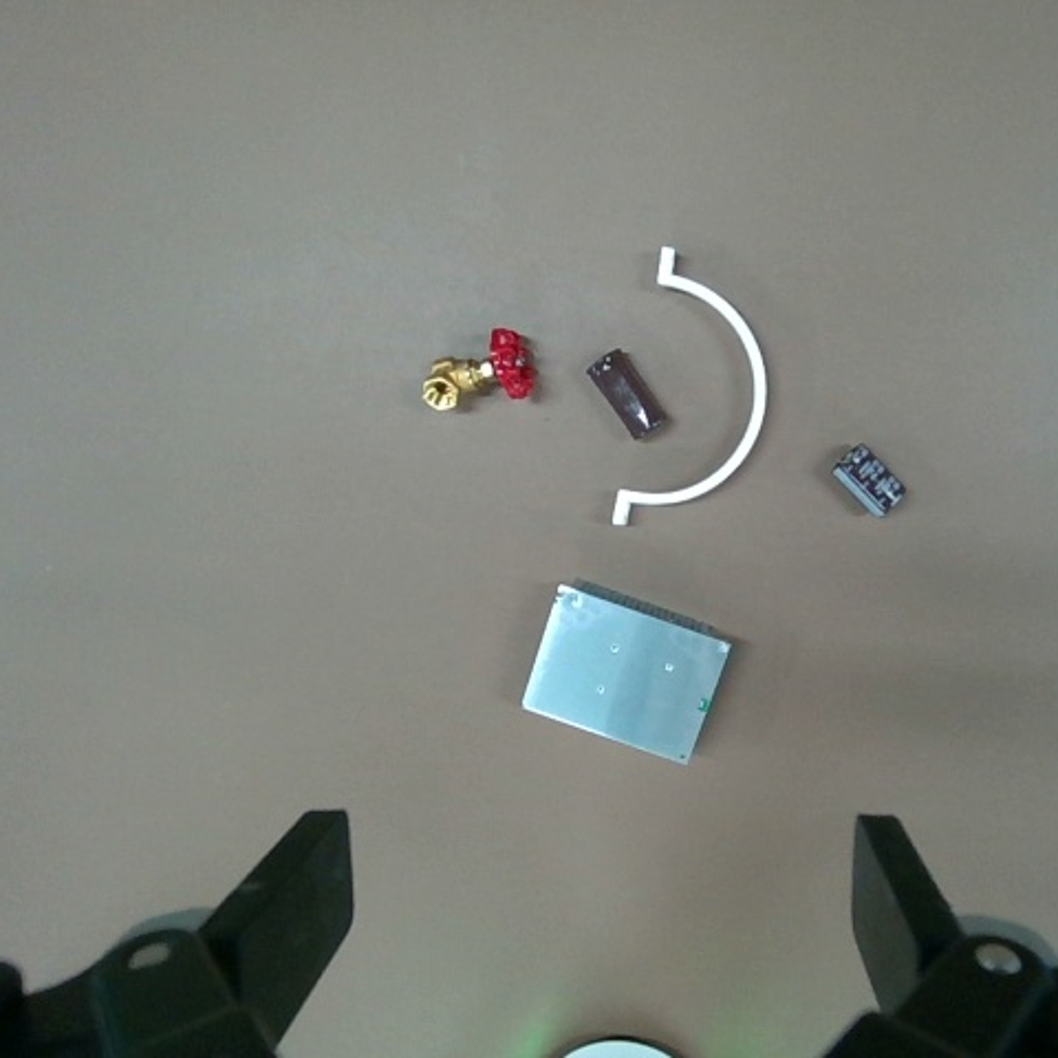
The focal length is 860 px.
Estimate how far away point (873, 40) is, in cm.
58.0
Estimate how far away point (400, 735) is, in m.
0.68
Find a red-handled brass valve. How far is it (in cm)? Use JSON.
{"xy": [508, 364], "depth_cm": 58.7}
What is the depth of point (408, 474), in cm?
64.9
